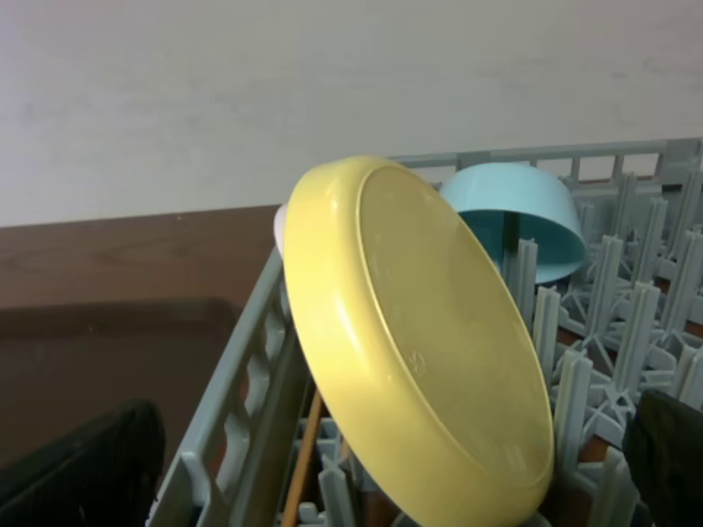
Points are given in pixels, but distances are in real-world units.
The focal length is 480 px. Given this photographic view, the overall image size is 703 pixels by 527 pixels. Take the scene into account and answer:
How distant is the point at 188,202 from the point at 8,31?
0.252 m

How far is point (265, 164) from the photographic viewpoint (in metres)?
0.596

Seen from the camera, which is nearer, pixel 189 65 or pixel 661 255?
pixel 661 255

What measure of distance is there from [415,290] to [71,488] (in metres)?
0.128

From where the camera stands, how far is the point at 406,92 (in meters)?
0.543

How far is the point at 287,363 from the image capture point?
28.6 centimetres

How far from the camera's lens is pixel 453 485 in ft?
0.487

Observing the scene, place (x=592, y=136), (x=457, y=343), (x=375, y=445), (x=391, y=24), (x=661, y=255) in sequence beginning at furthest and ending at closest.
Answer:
(x=592, y=136) > (x=391, y=24) > (x=661, y=255) > (x=457, y=343) > (x=375, y=445)

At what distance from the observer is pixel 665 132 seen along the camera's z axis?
552 millimetres

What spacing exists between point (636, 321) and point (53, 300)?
0.505m

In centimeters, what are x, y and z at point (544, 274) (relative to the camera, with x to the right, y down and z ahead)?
(14.9, 0.9, 35.5)

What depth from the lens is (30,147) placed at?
23.71 inches

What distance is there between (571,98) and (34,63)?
61.2cm

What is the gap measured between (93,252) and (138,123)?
6.29 inches

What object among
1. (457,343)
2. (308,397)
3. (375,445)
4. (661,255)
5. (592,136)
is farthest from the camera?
(592,136)

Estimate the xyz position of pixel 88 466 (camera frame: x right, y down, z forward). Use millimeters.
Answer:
(-39, 30, 74)

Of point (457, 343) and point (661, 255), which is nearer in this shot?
point (457, 343)

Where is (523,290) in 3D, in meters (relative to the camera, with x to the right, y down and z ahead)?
(0.116, 0.018, 0.311)

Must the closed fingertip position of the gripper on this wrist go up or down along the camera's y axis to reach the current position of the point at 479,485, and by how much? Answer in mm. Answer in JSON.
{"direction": "down", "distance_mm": 39}

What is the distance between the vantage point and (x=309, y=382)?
1.062 feet

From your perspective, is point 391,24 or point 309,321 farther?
point 391,24

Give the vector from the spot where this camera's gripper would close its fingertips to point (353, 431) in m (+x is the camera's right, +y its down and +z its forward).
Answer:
(-0.006, 0.016, 0.048)

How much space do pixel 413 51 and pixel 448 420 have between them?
0.468 metres

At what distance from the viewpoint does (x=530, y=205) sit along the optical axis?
0.287 metres

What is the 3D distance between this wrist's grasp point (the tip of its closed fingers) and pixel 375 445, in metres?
0.052

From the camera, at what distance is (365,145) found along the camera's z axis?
57.7 cm

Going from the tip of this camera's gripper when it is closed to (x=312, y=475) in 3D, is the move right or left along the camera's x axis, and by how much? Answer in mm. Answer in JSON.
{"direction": "left", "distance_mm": 28}
